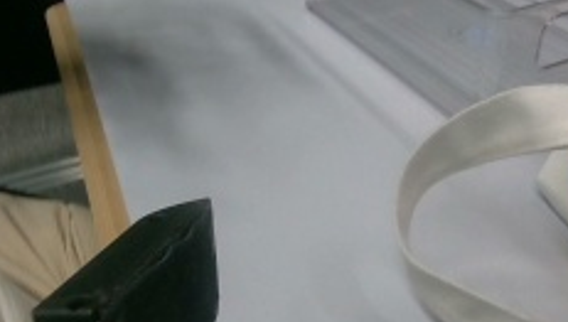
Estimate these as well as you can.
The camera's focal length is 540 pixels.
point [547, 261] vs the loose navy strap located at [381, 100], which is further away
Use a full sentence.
No loose navy strap in view, so I can't say.
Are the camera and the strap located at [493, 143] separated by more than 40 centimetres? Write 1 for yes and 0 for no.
0
